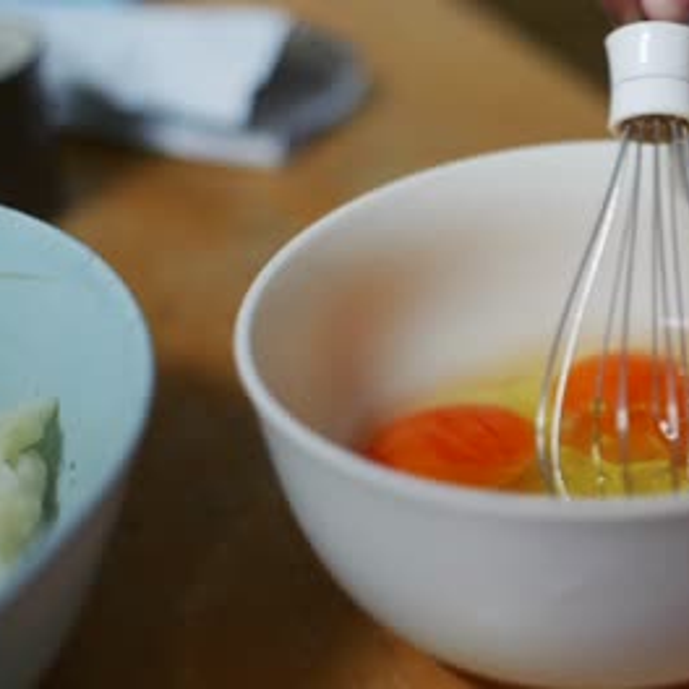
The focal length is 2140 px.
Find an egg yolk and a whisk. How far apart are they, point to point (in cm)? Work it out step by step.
Egg yolk: at (458, 444), depth ≈ 54.2 cm
Whisk: at (651, 304), depth ≈ 58.9 cm
Difference across the image ≈ 6.2 cm
Depth difference = 58.9 - 54.2 = 4.7 cm
Total distance = √(difference across the image² + depth difference²) = √(6.2² + 4.7²) = 7.8 cm
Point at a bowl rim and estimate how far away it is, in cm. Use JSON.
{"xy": [562, 505], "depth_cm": 43.8}
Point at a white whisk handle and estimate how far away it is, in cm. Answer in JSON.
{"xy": [656, 74], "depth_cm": 51.7}
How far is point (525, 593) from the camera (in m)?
0.451
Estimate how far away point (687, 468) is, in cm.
54.3
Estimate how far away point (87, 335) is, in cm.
51.4
